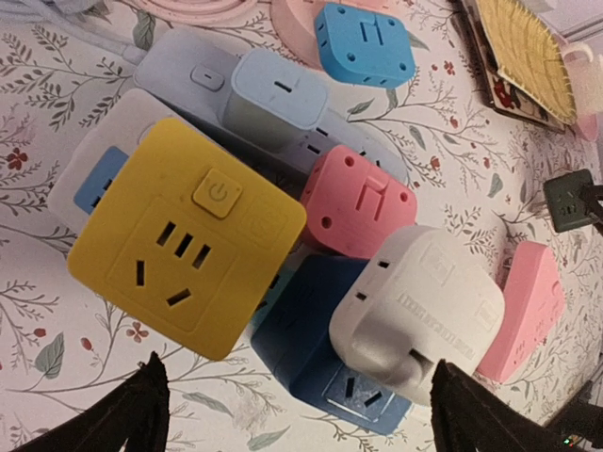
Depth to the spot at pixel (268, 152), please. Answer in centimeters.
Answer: 16.5 centimeters.
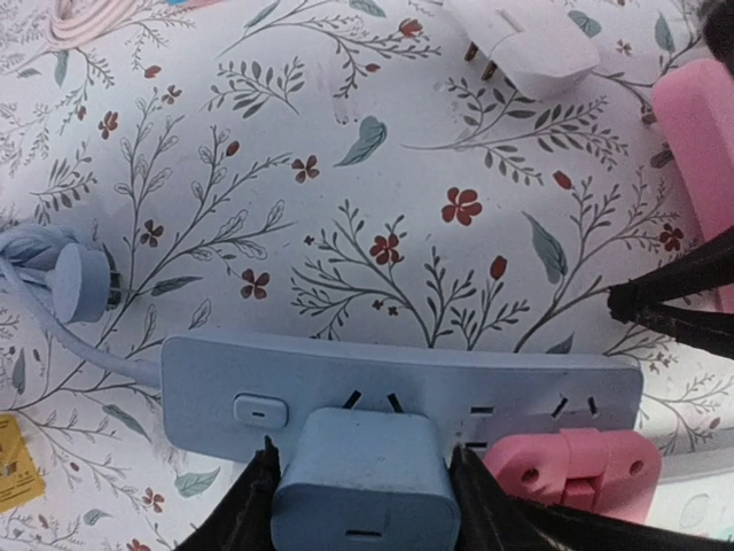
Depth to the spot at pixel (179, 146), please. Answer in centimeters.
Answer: 17.4 centimeters.
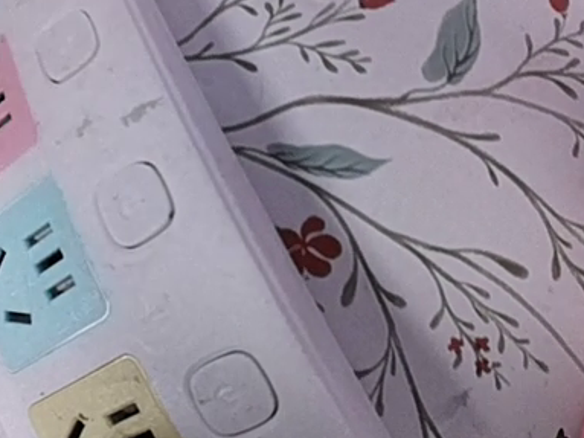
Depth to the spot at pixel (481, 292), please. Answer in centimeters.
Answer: 11.6 centimeters.
